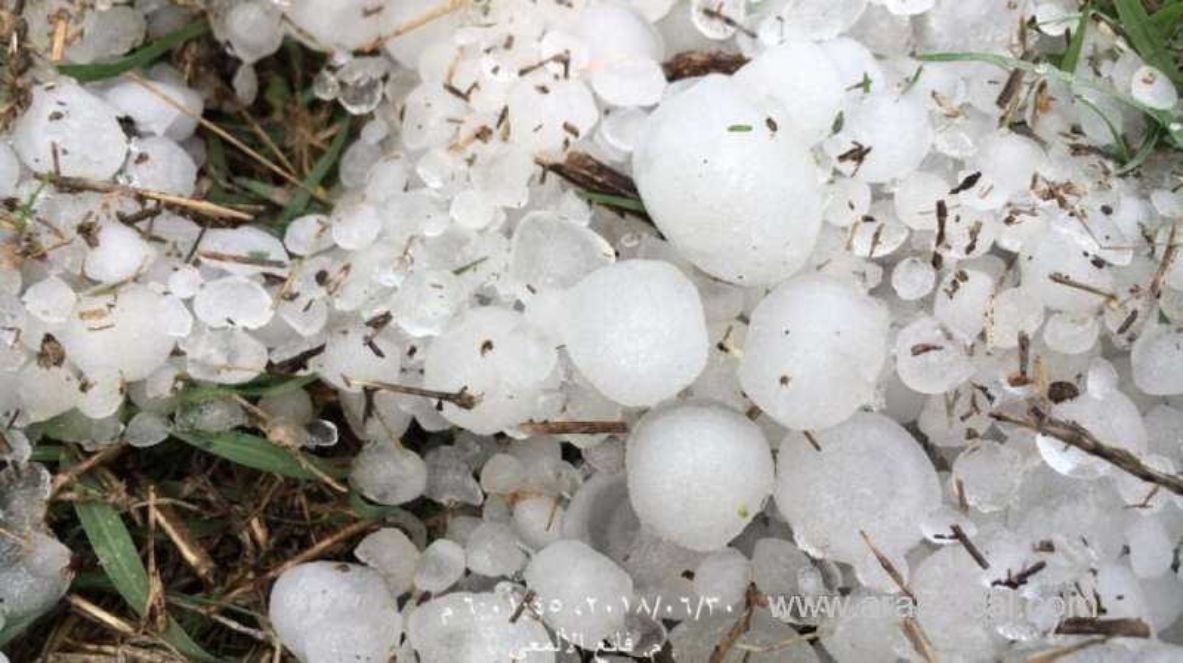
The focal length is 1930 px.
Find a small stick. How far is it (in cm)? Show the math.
Location: (147, 196)
Endpoints: (39, 175), (252, 216)
Apparent size = sqrt((252 - 39)^2 + (216 - 175)^2) = 217 px
Physical size: about 4.8 cm
Depth = focal length * physical size / apparent size = 1930 * 4.8 / 217 = 42.7 cm
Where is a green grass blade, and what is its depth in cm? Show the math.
Location: (258, 455)
Endpoints: (173, 432), (348, 474)
Apparent size = sqrt((348 - 173)^2 + (474 - 432)^2) = 180 px
Physical size: about 3.9 cm
Depth = focal length * physical size / apparent size = 1930 * 3.9 / 180 = 41.8 cm
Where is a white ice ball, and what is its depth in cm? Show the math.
Location: (729, 184)
Endpoints: (667, 99), (793, 271)
Apparent size = sqrt((793 - 667)^2 + (271 - 99)^2) = 213 px
Physical size: about 4.3 cm
Depth = focal length * physical size / apparent size = 1930 * 4.3 / 213 = 39.0 cm
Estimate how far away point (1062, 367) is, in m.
0.404
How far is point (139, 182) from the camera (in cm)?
42.7
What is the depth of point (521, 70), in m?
0.420
